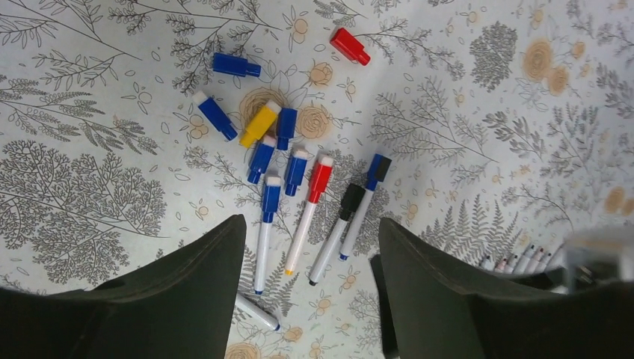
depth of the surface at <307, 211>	28.3 centimeters
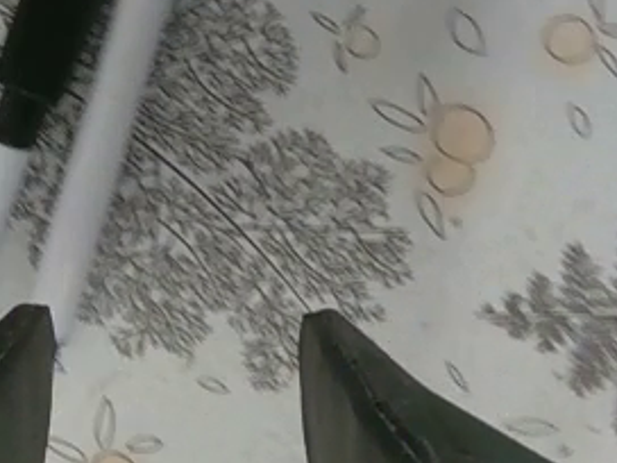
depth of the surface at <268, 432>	19.7 centimeters
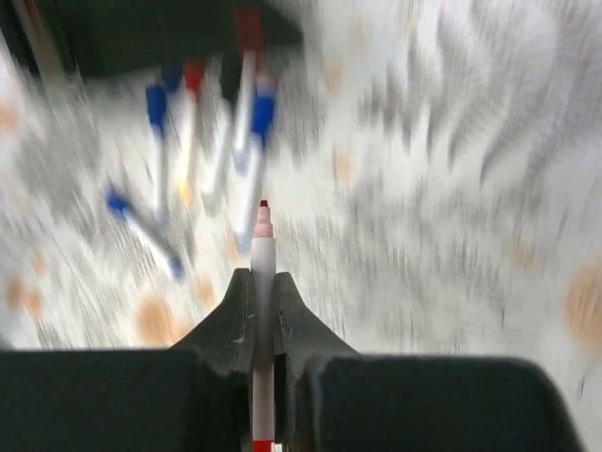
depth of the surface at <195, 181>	29.4 centimeters
